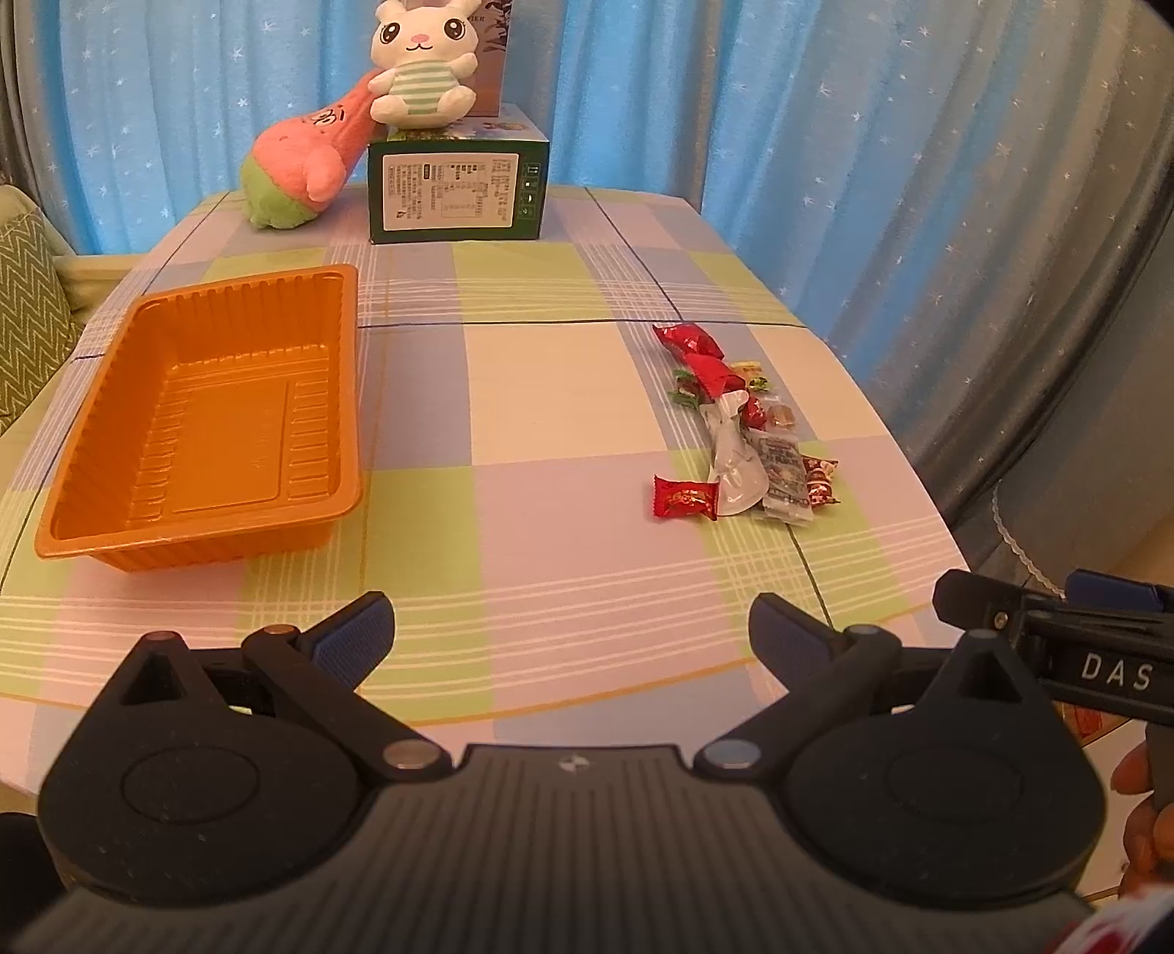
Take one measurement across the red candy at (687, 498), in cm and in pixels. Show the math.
Physical size: about 4.6 cm
Edge pixels: (652, 497), (717, 500)
Size in pixels = sqrt((717 - 652)^2 + (500 - 497)^2) = 65 px
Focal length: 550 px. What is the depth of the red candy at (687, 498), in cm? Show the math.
Depth = focal length * physical size / size in pixels = 550 * 4.6 / 65 = 38.9 cm
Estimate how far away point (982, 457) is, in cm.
113.0
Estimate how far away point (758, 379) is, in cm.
47.7
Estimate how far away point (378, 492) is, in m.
0.35
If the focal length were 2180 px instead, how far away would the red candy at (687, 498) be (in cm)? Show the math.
Depth = focal length * physical size / size in pixels = 2180 * 4.6 / 65 = 154.3 cm
